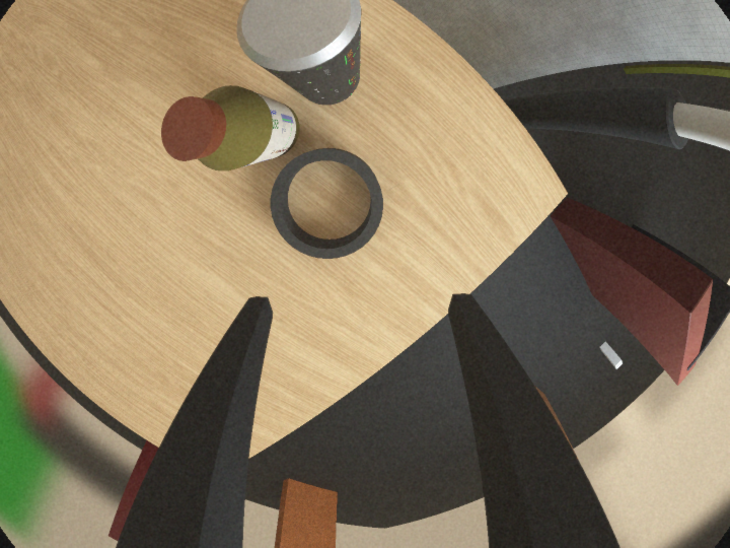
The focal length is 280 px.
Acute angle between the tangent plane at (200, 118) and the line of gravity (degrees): 90
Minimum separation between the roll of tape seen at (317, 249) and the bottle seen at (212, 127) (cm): 1.0
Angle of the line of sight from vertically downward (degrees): 28
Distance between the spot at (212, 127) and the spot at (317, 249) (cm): 15.2
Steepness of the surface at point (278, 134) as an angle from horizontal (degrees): 90
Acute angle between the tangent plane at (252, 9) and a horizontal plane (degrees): 0
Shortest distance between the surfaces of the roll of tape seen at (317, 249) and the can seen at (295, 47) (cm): 3.8
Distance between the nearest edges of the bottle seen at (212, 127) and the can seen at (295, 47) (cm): 1.5
